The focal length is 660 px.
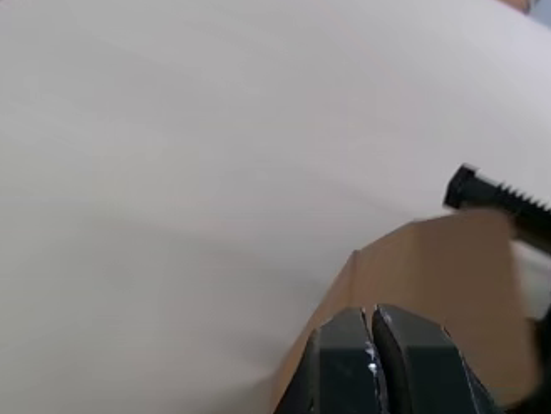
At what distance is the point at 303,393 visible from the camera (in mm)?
70

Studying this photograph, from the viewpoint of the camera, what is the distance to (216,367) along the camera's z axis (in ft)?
0.644

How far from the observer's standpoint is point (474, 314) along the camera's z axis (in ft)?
0.397

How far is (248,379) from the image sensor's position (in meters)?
0.197

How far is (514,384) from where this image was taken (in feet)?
0.357

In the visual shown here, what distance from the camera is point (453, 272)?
0.424 feet

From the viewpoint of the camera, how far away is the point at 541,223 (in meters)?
0.195

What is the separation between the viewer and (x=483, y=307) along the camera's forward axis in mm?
121

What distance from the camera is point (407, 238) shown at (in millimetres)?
141
